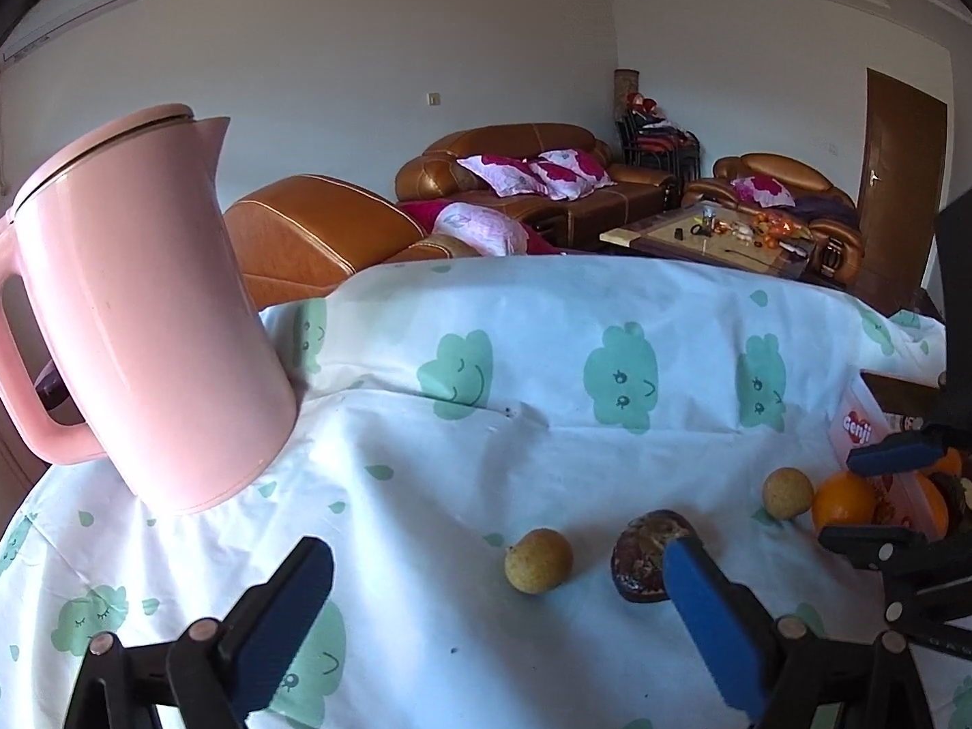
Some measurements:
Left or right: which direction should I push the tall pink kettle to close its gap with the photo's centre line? Right.
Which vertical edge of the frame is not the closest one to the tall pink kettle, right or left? Right.
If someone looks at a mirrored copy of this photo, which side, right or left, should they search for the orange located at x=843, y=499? Left.
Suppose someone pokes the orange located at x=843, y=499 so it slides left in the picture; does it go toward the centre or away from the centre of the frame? Toward the centre.
